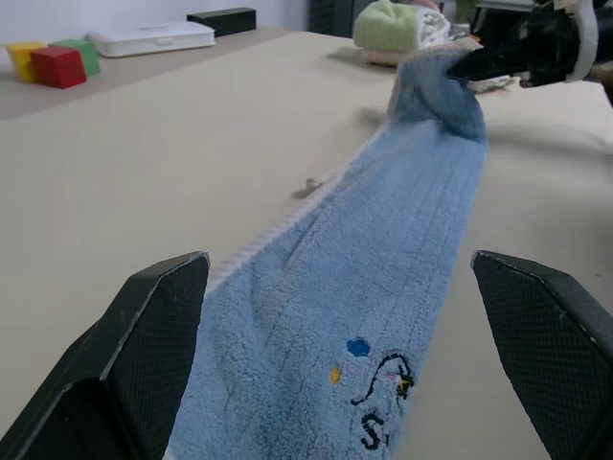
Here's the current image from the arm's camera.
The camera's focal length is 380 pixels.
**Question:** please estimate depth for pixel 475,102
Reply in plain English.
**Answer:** Pixel 475,102 has a depth from the camera of 38.3 centimetres.

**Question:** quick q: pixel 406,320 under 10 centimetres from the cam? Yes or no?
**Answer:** no

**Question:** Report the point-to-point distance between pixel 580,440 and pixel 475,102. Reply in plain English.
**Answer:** The 3D distance between pixel 580,440 and pixel 475,102 comes to 38.5 centimetres.

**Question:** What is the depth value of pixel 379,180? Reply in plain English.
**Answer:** Along the camera's viewing axis, pixel 379,180 is 28.9 centimetres out.

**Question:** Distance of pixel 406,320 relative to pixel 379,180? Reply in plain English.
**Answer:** Between pixel 379,180 and pixel 406,320, the distance is 13.1 centimetres.

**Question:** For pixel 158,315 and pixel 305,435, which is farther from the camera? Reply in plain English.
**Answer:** Ranking pixel 158,315 and pixel 305,435 by depth, the farther comes out as pixel 305,435.

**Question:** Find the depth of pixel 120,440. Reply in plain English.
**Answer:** The image puts pixel 120,440 at a depth of 6.0 centimetres.

